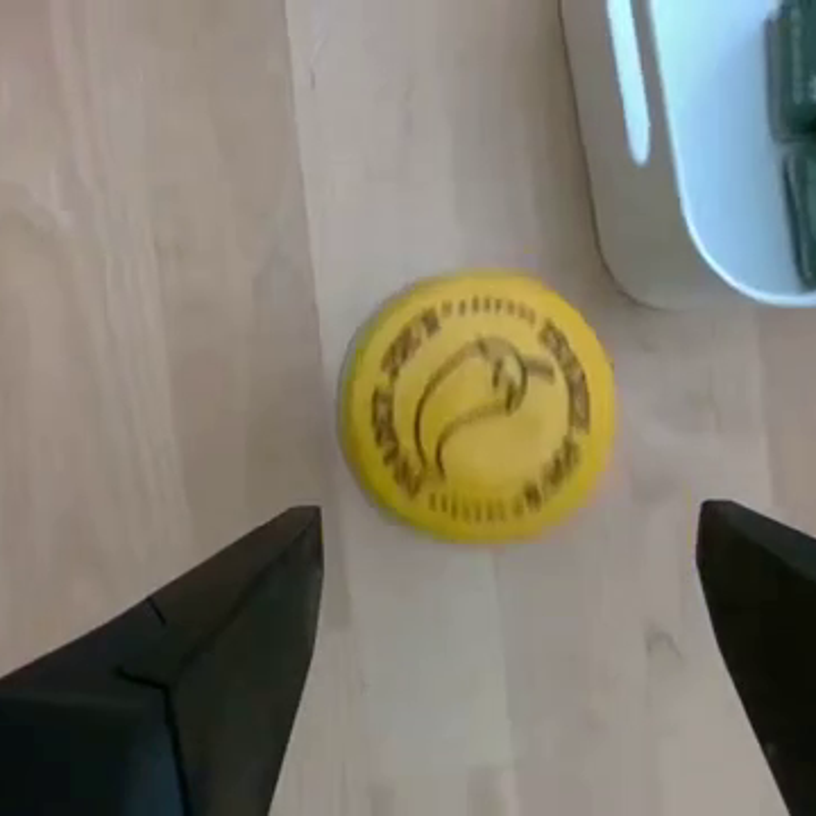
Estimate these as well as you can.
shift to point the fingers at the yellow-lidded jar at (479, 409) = 0.004 m to the left and 0.013 m up
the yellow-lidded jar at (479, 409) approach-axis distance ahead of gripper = 0.020 m
